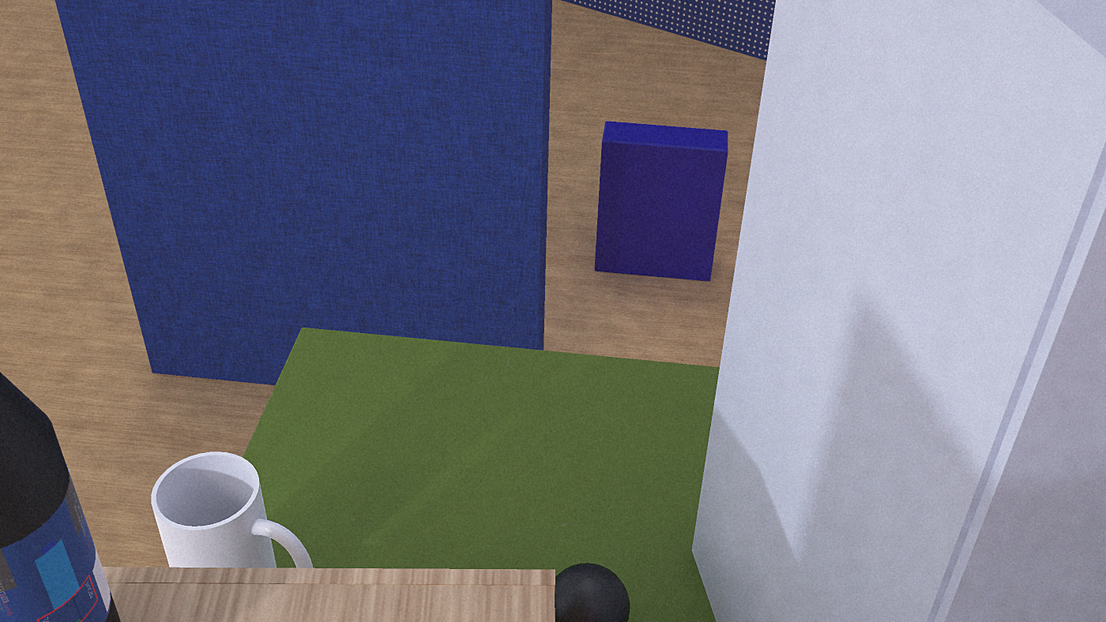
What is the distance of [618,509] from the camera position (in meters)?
0.86

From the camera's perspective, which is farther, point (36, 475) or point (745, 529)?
point (745, 529)

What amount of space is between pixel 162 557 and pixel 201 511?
131.4cm

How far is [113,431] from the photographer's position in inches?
87.05

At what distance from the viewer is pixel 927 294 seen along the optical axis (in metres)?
0.44

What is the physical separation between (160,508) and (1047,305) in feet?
1.83

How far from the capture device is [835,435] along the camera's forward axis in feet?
1.79

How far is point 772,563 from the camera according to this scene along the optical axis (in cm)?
65.7

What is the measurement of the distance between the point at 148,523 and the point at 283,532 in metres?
1.45

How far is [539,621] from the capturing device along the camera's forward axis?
541 millimetres

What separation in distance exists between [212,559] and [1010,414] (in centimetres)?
50.2

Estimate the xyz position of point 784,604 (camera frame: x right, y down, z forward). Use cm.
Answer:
(13.0, 16.4, 64.2)

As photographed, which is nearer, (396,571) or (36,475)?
(36,475)

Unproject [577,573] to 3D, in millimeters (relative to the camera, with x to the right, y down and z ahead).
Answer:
(16, 171, 748)

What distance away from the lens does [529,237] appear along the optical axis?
2.02 metres

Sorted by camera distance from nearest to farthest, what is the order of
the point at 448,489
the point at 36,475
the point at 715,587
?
the point at 36,475, the point at 715,587, the point at 448,489

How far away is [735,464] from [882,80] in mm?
311

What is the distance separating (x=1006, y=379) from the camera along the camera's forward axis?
1.288ft

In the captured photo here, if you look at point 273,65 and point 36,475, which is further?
point 273,65

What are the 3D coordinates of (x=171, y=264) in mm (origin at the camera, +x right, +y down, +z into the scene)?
(-714, -88, 2151)

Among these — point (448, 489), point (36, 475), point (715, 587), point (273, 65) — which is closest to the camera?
point (36, 475)

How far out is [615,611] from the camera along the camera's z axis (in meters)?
0.74

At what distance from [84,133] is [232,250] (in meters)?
1.23
